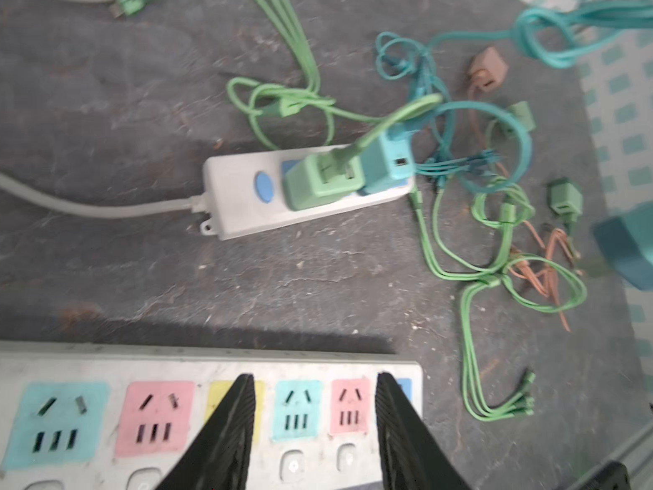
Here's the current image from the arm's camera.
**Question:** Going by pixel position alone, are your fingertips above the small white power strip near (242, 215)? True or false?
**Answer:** False.

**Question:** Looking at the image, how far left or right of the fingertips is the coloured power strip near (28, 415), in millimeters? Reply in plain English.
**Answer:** The left/right gap between the gripper fingers and the coloured power strip near (28, 415) measures 131 mm to the left.

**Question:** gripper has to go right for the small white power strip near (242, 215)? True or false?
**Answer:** false

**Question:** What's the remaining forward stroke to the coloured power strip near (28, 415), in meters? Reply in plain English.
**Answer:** Only counting the approach direction, the coloured power strip near (28, 415) is forward of the fingertip plane by 0.021 m.

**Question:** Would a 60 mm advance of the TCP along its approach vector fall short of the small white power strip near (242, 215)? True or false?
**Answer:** true

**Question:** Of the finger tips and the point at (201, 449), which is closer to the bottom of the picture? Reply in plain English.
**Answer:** The point at (201, 449) is closer to the bottom edge than the finger tips.

